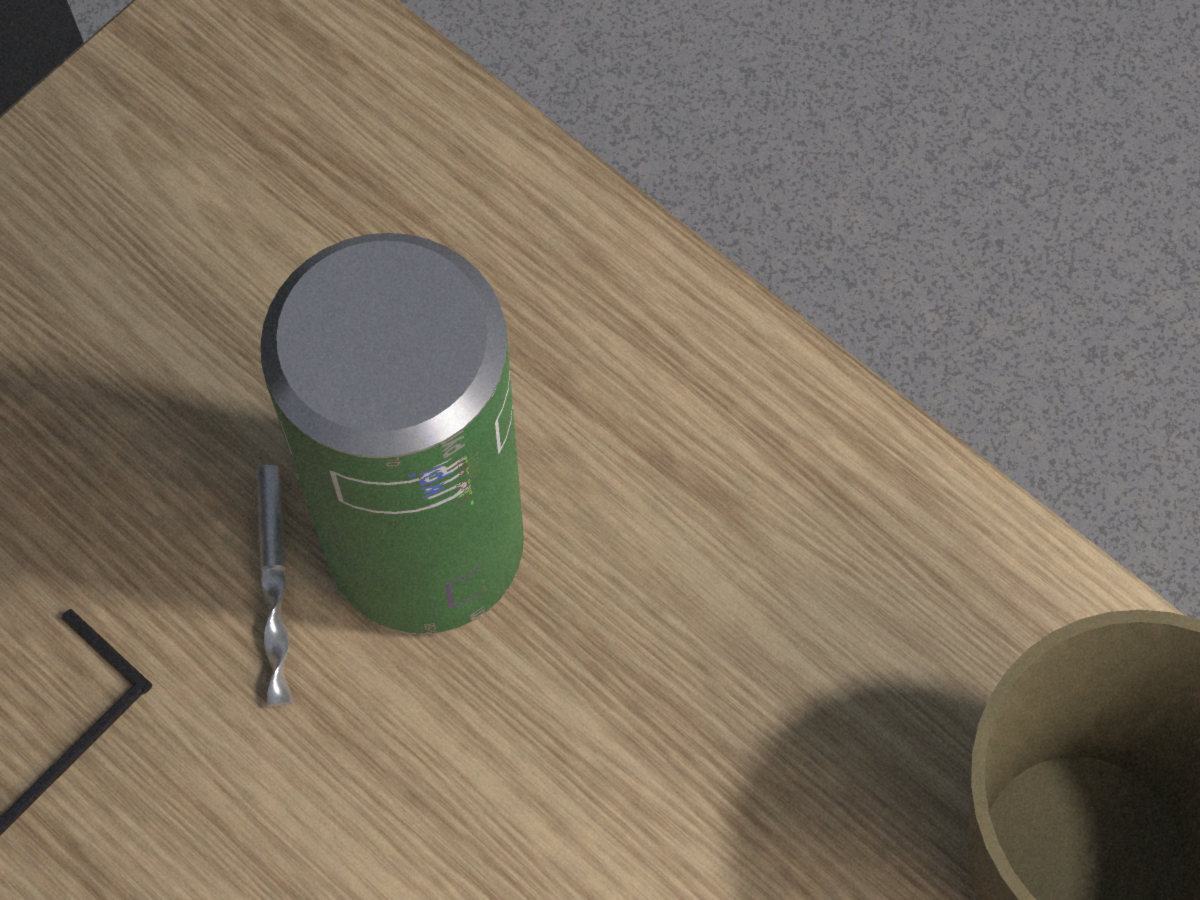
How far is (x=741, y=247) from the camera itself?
1.448 m

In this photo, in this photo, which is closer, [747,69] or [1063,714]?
[1063,714]

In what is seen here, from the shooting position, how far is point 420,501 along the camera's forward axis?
480 millimetres

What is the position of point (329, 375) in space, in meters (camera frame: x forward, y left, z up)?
(0.456, 0.057, 0.016)

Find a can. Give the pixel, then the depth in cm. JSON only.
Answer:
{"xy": [400, 426], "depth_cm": 45.1}

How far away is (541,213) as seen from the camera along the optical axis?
0.622 metres

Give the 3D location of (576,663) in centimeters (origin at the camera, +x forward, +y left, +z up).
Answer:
(57.1, 0.6, -5.7)

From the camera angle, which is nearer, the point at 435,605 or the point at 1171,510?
the point at 435,605

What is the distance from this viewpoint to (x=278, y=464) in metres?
0.592

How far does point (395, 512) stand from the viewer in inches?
19.06

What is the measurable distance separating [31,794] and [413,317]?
7.22 inches

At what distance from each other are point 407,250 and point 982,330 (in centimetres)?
100.3

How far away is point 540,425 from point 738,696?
0.094 metres

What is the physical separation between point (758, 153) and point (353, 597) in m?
0.961

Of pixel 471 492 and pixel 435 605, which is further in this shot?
pixel 435 605

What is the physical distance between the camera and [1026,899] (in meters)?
0.468

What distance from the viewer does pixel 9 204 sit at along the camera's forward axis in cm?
62.2

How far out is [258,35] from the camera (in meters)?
0.644
